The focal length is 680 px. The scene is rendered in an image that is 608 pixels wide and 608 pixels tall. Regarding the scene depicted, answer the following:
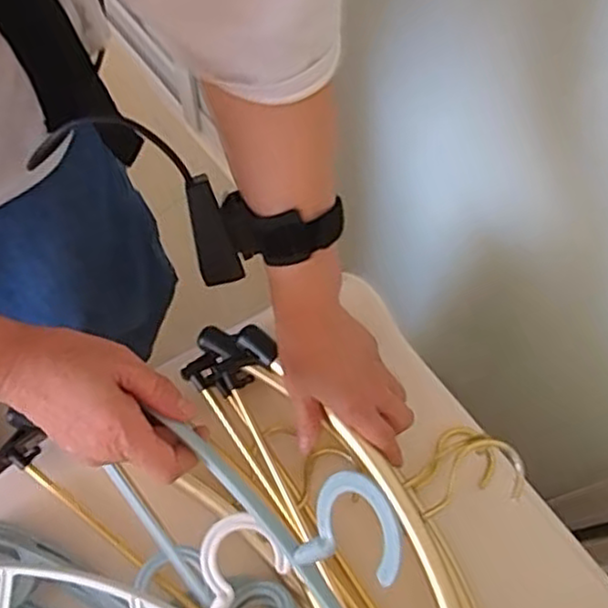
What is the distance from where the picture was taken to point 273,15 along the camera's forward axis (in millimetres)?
347

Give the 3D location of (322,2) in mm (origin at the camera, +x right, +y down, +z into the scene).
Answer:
(8, -144, 350)

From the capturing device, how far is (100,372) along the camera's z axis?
38.9cm

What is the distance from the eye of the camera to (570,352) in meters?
0.723

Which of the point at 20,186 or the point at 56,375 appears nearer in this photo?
the point at 56,375

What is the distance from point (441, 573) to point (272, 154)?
0.321m

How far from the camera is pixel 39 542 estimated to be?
51.1 cm

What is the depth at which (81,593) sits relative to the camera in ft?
1.633

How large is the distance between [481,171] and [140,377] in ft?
1.443

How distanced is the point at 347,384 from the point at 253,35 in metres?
0.243

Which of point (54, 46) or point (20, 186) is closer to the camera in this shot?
point (54, 46)

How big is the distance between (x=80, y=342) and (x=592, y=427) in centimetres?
56.0

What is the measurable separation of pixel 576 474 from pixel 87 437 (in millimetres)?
575

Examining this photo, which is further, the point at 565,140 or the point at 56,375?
the point at 565,140

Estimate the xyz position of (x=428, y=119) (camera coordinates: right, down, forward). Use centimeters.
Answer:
(12.5, -18.1, 71.9)

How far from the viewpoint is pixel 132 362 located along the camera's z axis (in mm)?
401

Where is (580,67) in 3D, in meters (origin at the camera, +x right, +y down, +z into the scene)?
(0.233, -0.196, 0.615)

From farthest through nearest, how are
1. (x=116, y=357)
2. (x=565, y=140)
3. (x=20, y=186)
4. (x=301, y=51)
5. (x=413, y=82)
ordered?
(x=413, y=82) > (x=565, y=140) > (x=20, y=186) > (x=116, y=357) > (x=301, y=51)

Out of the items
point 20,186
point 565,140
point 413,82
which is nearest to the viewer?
point 20,186

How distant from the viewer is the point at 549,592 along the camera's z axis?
21.34 inches

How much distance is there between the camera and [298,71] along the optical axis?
14.47 inches

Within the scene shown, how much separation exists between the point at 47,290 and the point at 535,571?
1.661 ft

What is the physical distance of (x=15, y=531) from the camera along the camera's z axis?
1.680ft
